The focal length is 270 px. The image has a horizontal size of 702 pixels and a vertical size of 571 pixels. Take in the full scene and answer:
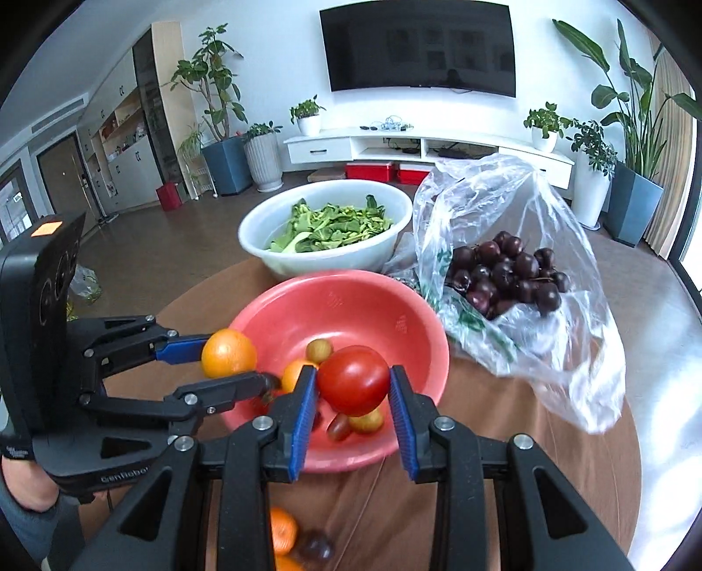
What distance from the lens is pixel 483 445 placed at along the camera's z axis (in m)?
0.066

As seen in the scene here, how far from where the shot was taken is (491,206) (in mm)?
246

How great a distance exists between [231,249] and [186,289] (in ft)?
1.221

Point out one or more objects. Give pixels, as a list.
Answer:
- crumpled clear plastic bag (517,206)
- round brown table (594,468)

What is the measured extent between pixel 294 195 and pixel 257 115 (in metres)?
2.118

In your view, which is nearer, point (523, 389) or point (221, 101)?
point (523, 389)

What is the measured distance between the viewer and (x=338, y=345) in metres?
0.278

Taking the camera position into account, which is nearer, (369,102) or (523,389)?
(523,389)

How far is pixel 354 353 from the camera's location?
0.380 feet

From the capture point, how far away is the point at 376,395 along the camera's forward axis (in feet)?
0.364

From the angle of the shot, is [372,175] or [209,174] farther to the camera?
[209,174]

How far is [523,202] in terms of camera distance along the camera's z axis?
24.5 cm

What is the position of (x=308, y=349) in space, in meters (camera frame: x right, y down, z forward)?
(-0.042, 0.043, 0.254)

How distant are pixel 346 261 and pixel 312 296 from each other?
53 mm

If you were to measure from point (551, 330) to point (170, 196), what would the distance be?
322.3 cm

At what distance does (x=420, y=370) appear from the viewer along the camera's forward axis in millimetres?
210

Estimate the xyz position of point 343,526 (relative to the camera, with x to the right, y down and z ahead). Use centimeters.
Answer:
(-0.6, 16.9, 15.3)

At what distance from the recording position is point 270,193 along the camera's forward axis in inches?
80.58
